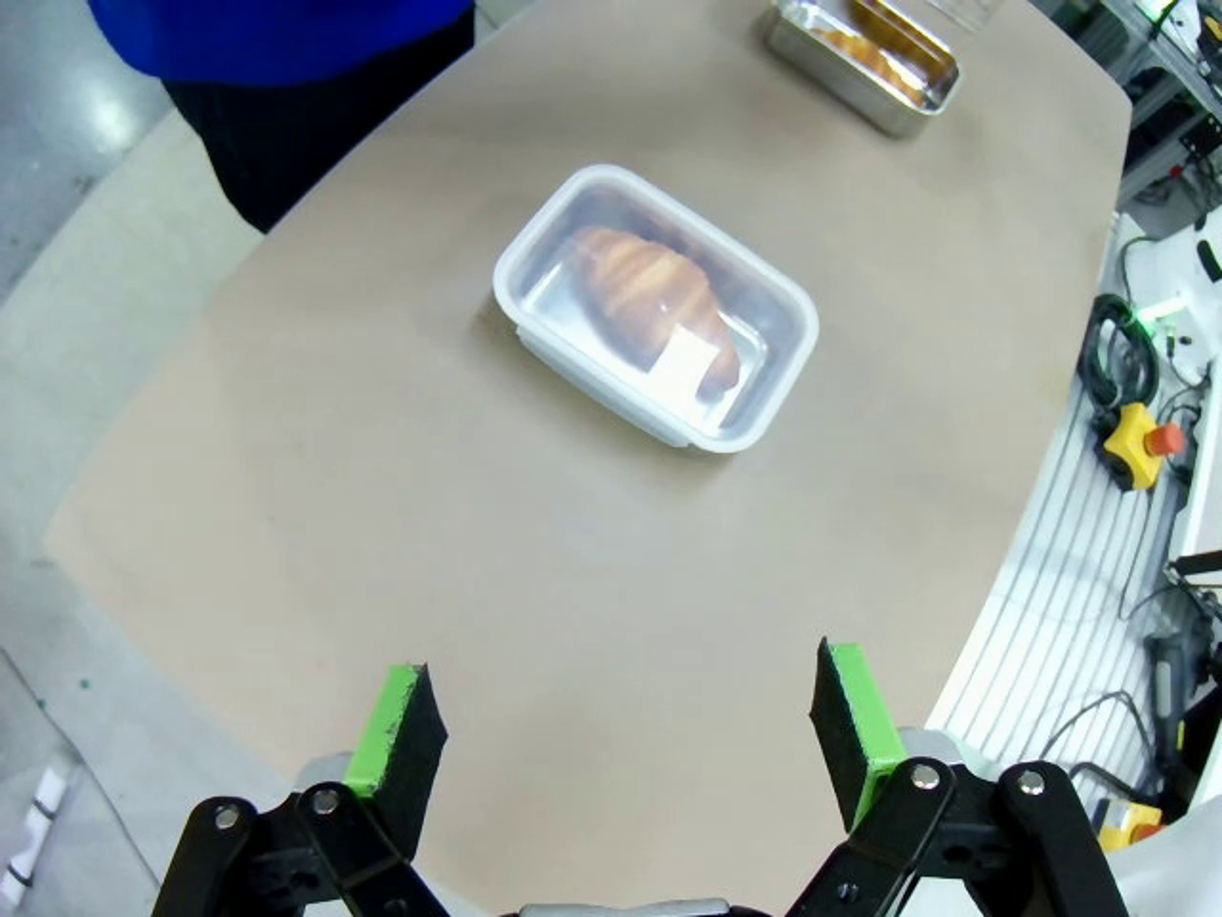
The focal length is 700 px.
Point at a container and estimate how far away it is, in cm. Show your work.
Pixel: (625, 291)
Edges: (525, 226), (783, 398)
Size in the image = √((783 − 525)² + (398 − 226)²) = 310 px
Actual size ≈ 19.5 cm
Depth = focal length × actual size / size in the image = 700 × 19.5 / 310 = 44.0 cm
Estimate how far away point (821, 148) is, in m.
0.543
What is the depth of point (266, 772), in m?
1.154
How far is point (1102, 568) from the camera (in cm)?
67.6
